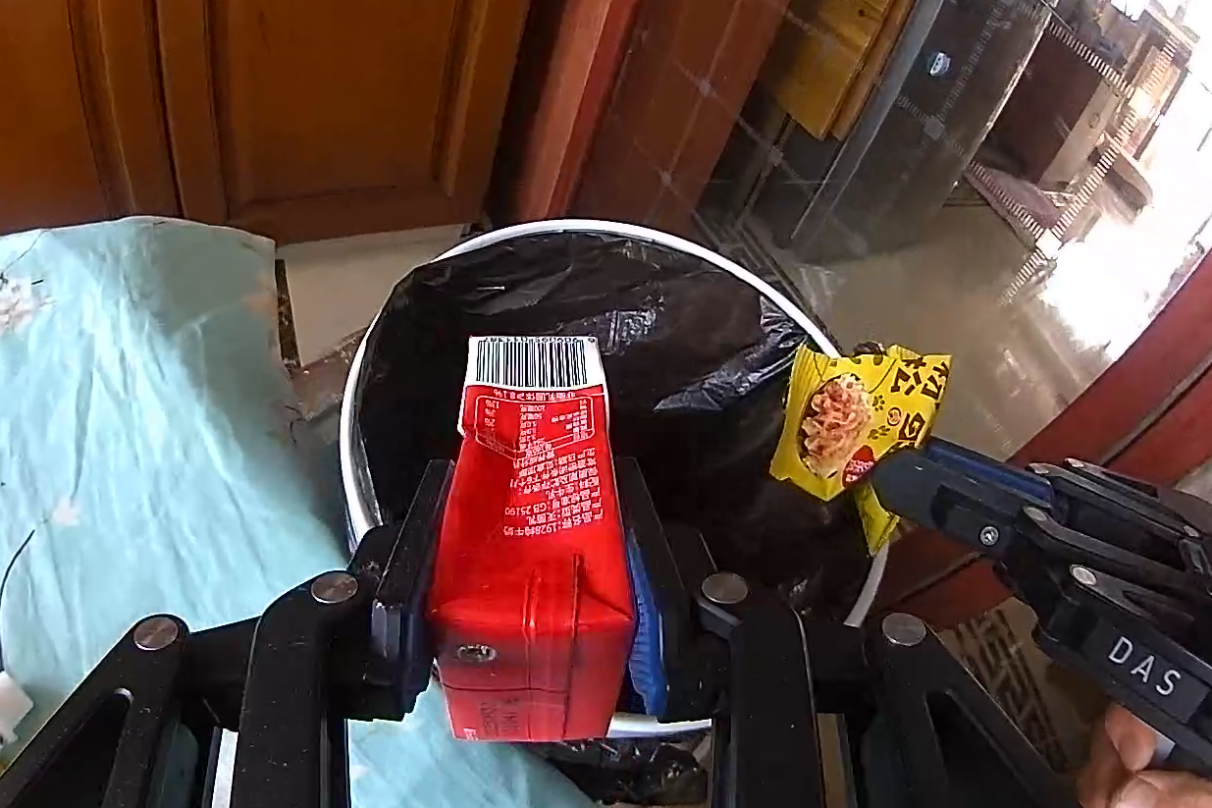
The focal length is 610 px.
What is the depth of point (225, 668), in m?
0.067
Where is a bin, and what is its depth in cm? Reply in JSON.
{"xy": [358, 386], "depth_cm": 17.9}
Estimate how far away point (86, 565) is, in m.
0.148
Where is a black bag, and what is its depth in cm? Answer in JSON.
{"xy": [606, 306], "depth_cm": 25.3}
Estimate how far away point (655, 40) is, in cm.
58.6
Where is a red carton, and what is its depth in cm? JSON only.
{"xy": [531, 513], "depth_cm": 9.9}
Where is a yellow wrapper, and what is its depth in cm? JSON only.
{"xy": [850, 434], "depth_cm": 15.9}
